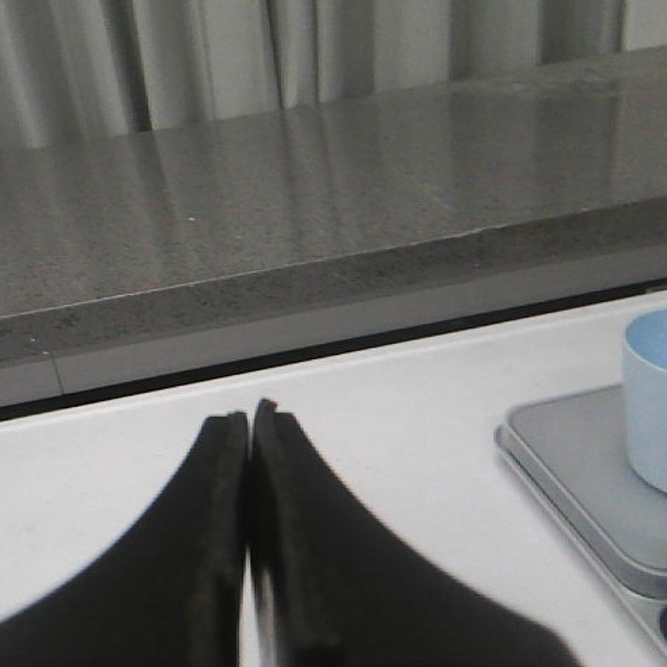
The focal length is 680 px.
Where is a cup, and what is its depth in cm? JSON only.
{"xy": [659, 339], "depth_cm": 37.9}
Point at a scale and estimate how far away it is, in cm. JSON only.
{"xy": [562, 443], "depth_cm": 42.5}
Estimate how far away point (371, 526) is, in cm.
8.1
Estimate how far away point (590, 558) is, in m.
0.37
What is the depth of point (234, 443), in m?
0.11
